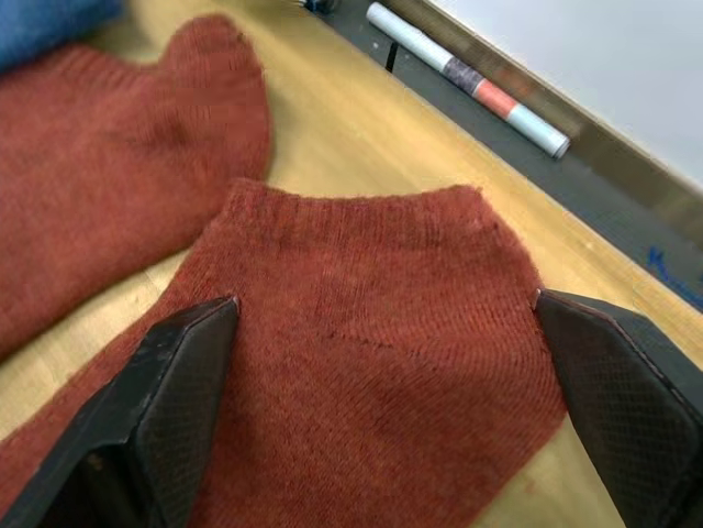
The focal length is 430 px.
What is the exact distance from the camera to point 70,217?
11.2cm

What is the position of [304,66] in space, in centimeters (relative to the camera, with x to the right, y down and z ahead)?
(-1.7, -6.9, 15.3)

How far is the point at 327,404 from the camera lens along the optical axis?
0.304 ft

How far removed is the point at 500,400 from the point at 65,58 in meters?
0.162

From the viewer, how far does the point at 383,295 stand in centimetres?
10.6

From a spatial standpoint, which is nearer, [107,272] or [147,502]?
[147,502]

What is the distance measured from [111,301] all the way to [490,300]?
95 millimetres

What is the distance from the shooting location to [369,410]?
0.092 metres

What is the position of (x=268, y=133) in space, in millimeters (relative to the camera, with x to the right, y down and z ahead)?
(-25, -38, 130)

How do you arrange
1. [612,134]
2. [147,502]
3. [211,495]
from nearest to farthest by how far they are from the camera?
[147,502]
[211,495]
[612,134]

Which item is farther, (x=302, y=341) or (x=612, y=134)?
(x=612, y=134)

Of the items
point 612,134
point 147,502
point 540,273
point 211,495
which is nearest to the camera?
point 147,502

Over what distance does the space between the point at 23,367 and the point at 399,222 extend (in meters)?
0.098

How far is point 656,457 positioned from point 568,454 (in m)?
0.038

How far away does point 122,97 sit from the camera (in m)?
0.126

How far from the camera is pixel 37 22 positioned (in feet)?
0.435

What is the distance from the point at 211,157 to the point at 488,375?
0.094m

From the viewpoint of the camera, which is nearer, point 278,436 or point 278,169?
point 278,436

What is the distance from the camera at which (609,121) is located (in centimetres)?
85.2

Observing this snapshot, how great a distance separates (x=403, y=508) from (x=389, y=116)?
0.117m

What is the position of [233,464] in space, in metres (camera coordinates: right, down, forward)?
(-0.024, 0.041, 0.086)

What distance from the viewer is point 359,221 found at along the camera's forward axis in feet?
0.371

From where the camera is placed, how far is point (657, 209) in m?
0.888
